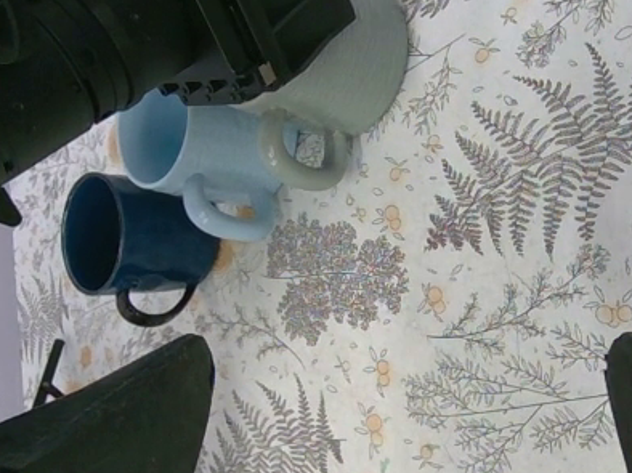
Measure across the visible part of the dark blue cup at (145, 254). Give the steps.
Real span ≈ 11.3 cm
Endpoints: (66, 204), (196, 286)
Span in pixels = √((196 - 66)² + (286 - 204)²) = 154 px
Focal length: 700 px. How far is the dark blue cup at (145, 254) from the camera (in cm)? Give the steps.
Depth = focal length · real span / span in pixels = 700 · 11.3 / 154 = 51.4 cm
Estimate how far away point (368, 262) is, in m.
0.442
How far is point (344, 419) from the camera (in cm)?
45.5
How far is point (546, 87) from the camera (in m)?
0.365
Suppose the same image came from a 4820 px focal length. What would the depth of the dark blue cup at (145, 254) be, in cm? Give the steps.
Depth = focal length · real span / span in pixels = 4820 · 11.3 / 154 = 353.7 cm
